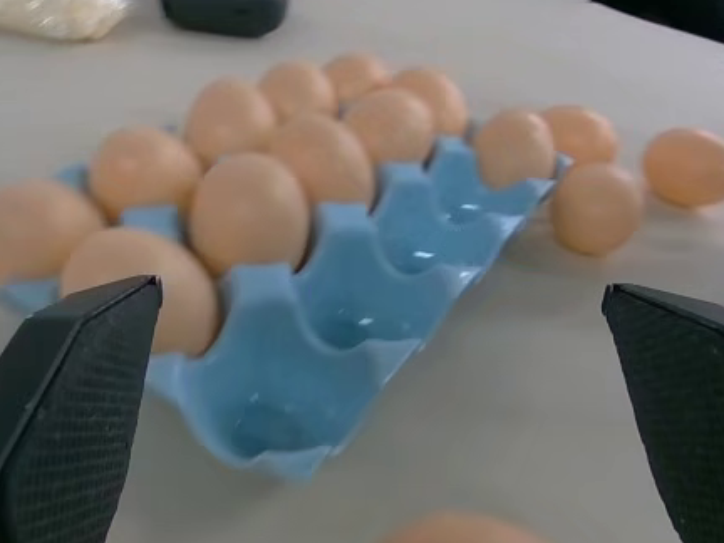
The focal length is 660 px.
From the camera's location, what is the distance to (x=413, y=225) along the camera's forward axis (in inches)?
9.30

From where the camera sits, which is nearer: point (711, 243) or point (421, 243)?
point (421, 243)

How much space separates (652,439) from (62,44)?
0.442m

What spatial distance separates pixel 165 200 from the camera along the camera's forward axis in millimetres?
219

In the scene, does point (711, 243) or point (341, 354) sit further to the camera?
point (711, 243)

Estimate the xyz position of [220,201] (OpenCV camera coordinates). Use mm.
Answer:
(-44, -22, 206)

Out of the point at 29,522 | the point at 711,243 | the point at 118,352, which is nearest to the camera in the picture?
the point at 29,522

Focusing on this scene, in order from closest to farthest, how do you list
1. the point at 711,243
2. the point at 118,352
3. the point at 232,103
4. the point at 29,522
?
the point at 29,522, the point at 118,352, the point at 232,103, the point at 711,243

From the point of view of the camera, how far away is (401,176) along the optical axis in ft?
0.773

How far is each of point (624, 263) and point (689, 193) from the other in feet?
0.227

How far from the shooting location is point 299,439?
177mm

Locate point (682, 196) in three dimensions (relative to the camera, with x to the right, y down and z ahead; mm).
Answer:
(164, -38, 341)

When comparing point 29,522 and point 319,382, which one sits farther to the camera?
point 319,382

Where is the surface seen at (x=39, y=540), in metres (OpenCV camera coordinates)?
(-0.031, 0.026, 0.062)

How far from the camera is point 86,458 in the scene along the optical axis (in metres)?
0.073

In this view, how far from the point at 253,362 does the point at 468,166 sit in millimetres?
131

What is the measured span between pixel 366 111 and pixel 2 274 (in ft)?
0.460

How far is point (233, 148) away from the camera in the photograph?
23.0cm

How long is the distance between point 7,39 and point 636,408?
449 mm

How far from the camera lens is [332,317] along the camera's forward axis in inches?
8.37

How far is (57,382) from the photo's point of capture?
66mm

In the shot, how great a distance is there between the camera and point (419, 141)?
0.256 m

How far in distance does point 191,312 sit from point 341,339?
0.170 ft
